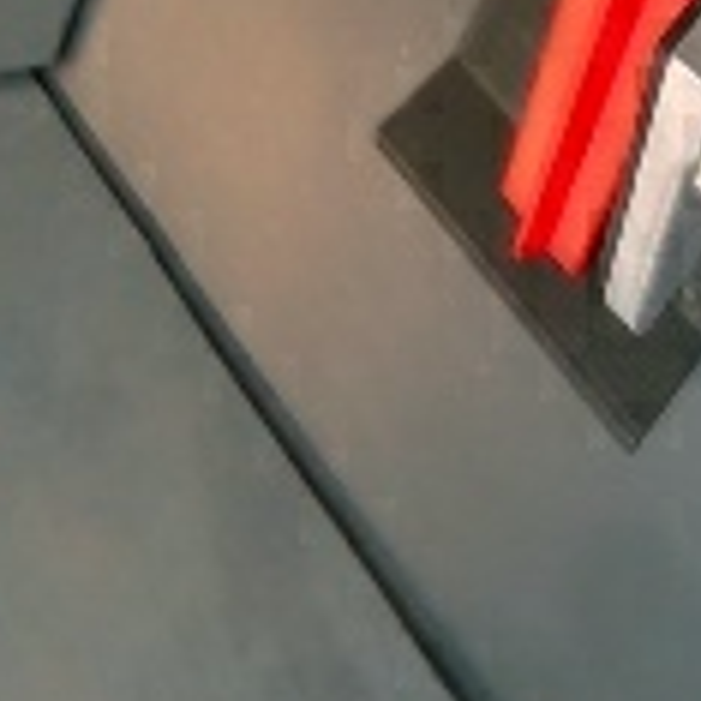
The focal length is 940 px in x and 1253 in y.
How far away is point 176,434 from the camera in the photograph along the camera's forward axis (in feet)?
1.35

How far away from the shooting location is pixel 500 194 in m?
0.32

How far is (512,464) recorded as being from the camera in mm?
361

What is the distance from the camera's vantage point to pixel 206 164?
1.381 ft

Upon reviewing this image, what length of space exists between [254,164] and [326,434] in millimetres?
93

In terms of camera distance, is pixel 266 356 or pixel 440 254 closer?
pixel 440 254

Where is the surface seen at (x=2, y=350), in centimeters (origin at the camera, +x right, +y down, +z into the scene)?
(-15.6, -0.1, 42.6)

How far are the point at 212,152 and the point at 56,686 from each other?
17.7 centimetres

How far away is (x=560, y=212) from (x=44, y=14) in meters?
0.28

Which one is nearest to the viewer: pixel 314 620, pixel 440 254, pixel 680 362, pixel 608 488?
pixel 680 362

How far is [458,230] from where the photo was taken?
318 mm

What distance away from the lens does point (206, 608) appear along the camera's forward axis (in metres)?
0.39

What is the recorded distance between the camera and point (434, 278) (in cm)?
36.7

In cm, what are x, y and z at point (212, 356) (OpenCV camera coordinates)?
(-6.1, 0.1, 42.2)

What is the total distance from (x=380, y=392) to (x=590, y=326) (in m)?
0.11

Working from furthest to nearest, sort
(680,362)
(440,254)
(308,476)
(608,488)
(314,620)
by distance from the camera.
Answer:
(308,476) → (314,620) → (440,254) → (608,488) → (680,362)

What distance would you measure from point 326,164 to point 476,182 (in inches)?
3.31

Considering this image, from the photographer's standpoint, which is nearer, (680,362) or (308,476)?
(680,362)

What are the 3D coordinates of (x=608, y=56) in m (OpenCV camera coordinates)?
(0.070, -0.060, 0.246)

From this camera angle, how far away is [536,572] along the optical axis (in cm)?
36.3

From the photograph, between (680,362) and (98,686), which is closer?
(680,362)

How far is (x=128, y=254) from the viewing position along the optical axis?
43.7 cm

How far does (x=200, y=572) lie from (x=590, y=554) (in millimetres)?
157
